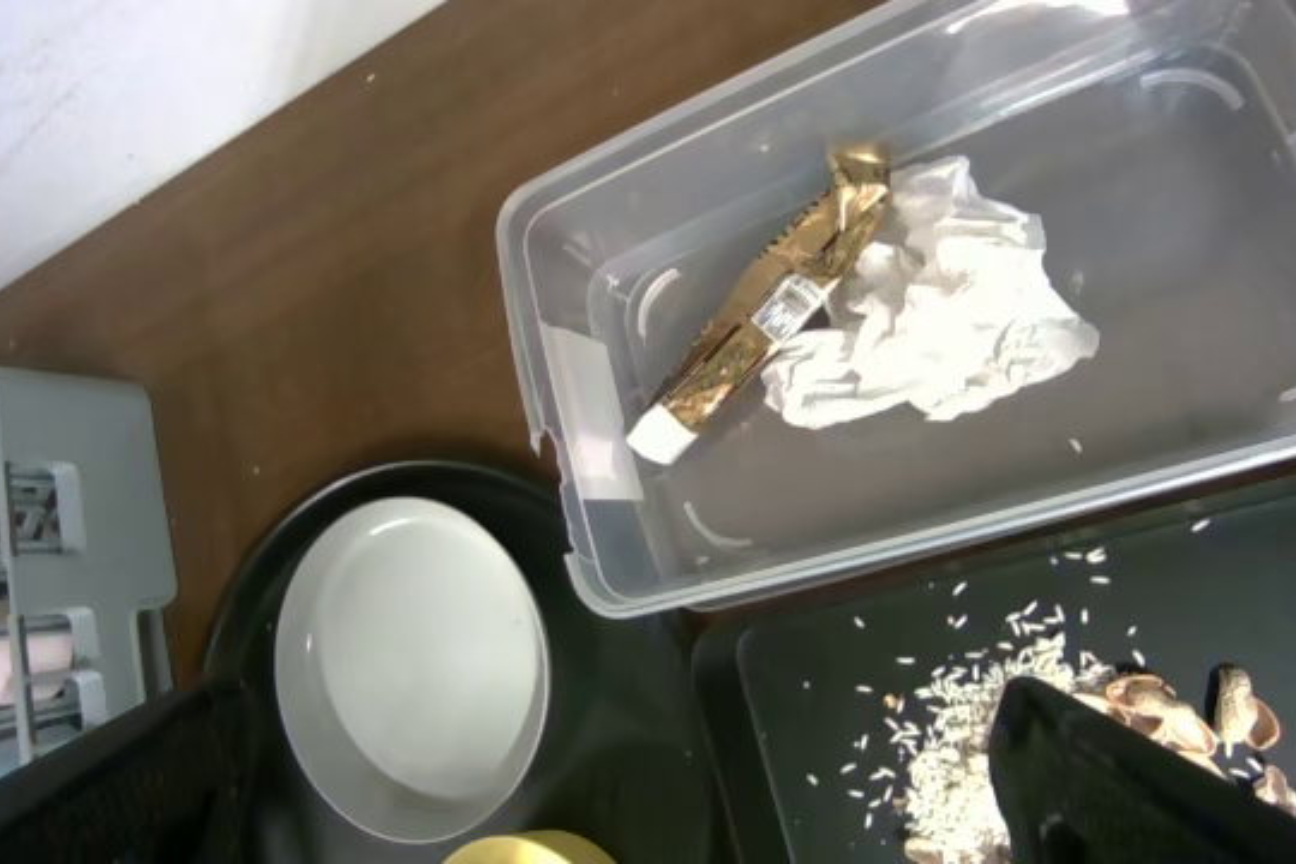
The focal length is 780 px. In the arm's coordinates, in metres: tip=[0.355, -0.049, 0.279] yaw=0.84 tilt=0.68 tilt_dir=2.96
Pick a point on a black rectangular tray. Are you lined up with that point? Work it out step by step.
Black rectangular tray: at (1256, 591)
Spot straight below the gripper: (864, 590)
Error right in the picture ≈ 0.146 m
Error up in the picture ≈ 0.003 m
Picture right, in the arm's axes = (cos(yaw), sin(yaw)) = (cos(0.84), sin(0.84)) = (0.667, 0.745)
Picture up, in the arm's axes = (-sin(yaw), cos(yaw)) = (-0.745, 0.667)
Move = error right · picture right + error up · picture up = 0.146 · (0.667, 0.745) + 0.003 · (-0.745, 0.667) = (0.095, 0.111) m
Target = tip + move = (0.355, -0.049) + (0.095, 0.111) = (0.450, 0.062) m
Distance to move = √(0.095² + 0.111²) = 0.146 m
Lined up (within 0.02 m)? 0.146 ≥ 0.02, so no
